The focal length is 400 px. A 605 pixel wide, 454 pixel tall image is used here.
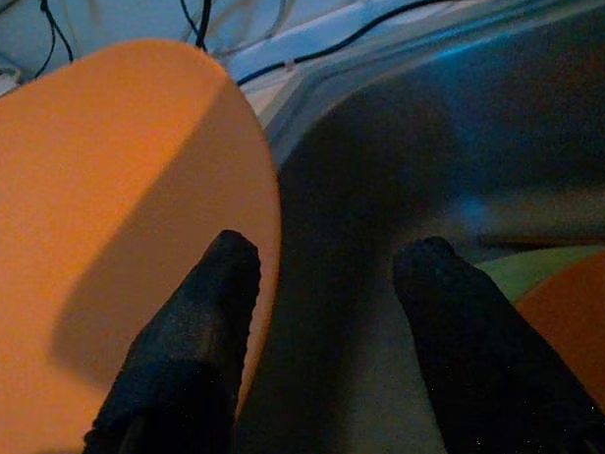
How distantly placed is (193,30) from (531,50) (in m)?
0.326

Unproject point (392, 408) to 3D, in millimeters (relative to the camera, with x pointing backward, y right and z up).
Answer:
(-282, 64, -130)

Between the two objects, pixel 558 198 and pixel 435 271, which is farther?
pixel 558 198

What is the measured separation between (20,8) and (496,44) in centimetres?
54.8

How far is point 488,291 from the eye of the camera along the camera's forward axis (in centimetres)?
7.4

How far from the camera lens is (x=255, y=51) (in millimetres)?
434

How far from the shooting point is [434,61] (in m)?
0.300

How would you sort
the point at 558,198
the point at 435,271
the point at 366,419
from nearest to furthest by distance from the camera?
the point at 435,271 < the point at 366,419 < the point at 558,198

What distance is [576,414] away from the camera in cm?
5.6

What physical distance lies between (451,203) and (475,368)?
1.015ft

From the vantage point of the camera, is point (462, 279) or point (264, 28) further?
point (264, 28)

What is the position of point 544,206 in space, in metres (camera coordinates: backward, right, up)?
(-0.334, 0.207, 0.017)

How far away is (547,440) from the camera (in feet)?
0.184

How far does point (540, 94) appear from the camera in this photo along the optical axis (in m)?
0.286

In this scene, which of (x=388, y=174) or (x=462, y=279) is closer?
(x=462, y=279)

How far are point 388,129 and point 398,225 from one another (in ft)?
0.284

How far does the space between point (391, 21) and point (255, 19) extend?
14.8cm

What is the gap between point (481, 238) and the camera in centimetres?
35.0

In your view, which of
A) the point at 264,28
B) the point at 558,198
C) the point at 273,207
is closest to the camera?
the point at 273,207

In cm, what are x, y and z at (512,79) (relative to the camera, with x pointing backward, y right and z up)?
(-28.7, 15.5, 11.0)

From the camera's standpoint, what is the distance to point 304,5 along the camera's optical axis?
398mm

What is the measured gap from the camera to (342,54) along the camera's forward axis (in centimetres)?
37.4

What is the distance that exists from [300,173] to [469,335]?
21.7 centimetres
